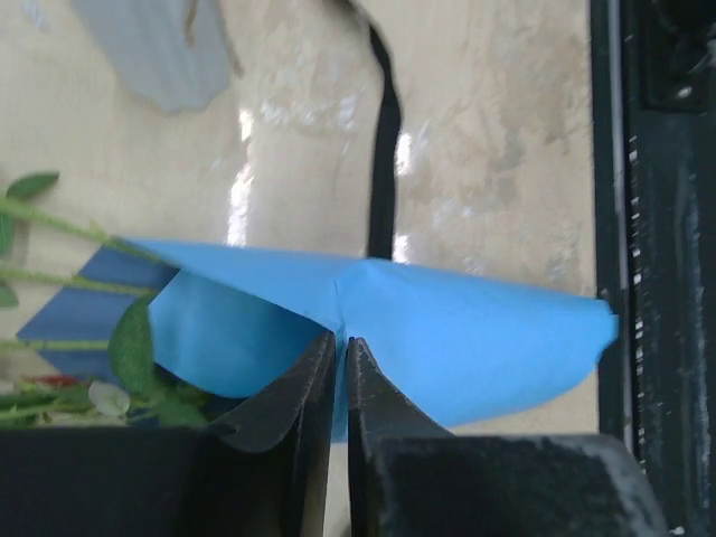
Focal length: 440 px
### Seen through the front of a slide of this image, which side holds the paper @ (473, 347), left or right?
right

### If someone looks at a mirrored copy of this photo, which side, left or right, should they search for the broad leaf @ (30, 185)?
right

